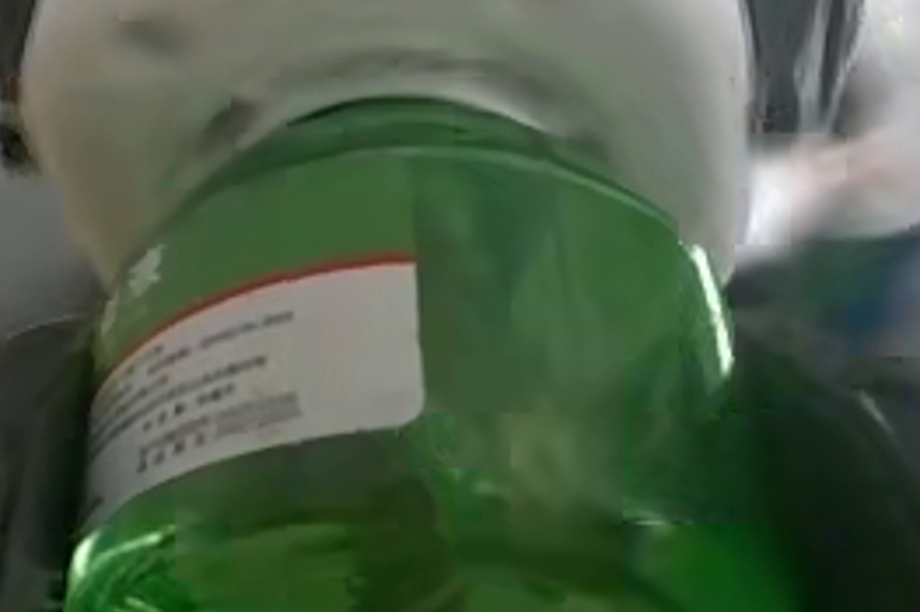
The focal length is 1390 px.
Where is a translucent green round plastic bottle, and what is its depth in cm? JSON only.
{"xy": [432, 557], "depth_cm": 7.0}
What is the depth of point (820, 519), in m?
0.075
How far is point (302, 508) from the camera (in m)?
0.068
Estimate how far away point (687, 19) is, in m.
0.095
